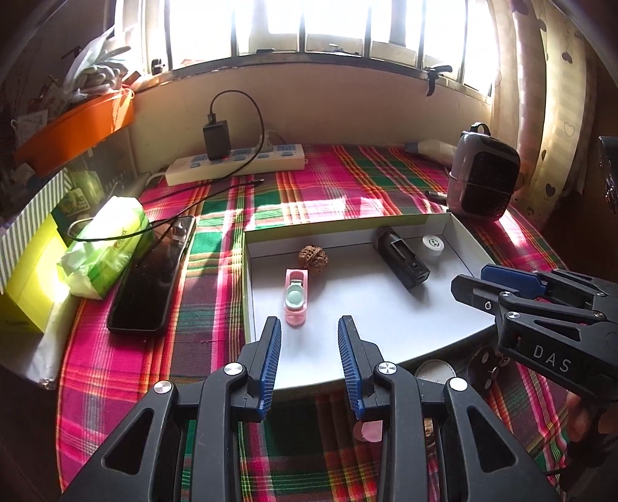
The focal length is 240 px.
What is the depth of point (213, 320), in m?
0.188
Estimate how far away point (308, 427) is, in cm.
13.1
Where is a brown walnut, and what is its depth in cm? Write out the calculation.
Position in the image: (312, 259)
Opposite edges: (297, 258), (328, 258)
Size in the image = 328 − 297 = 31 px
True size ≈ 2.7 cm
Depth = focal length × true size ÷ size in the image = 240 × 2.7 ÷ 31 = 20.9 cm
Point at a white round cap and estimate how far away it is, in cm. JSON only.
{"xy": [432, 247], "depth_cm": 22.6}
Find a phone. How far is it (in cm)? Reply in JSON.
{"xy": [150, 277], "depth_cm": 20.4}
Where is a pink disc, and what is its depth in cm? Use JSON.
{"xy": [369, 431], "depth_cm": 11.2}
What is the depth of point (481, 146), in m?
0.223
